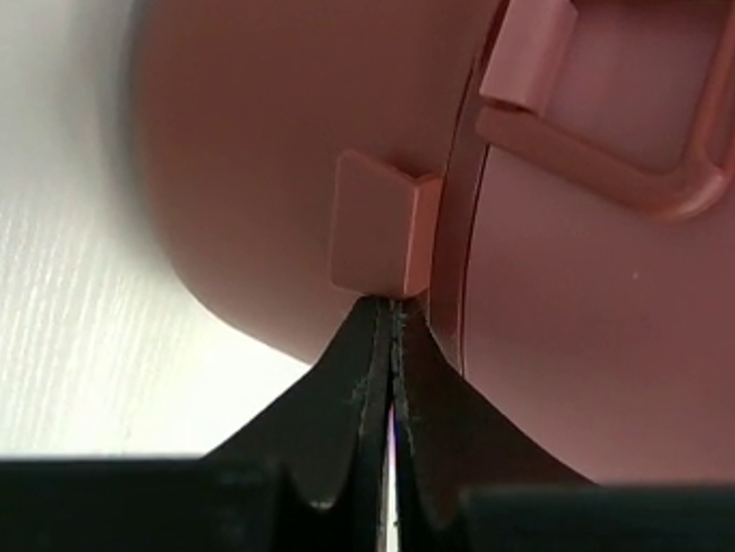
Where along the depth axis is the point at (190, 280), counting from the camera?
0.208 m
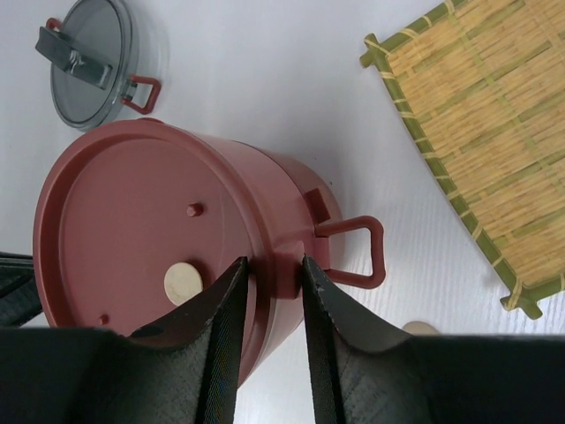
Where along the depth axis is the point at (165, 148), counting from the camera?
0.163 m
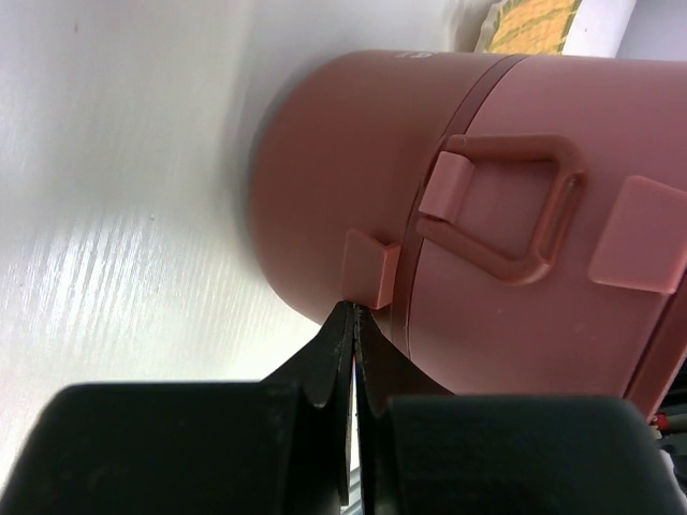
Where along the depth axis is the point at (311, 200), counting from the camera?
0.163 m
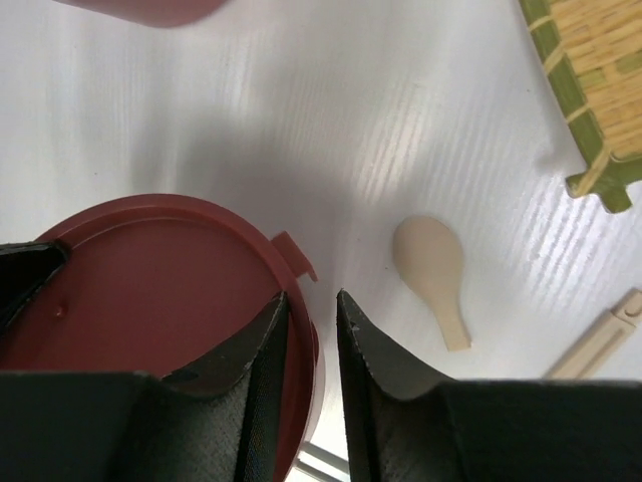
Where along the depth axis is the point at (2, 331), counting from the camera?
0.161 m
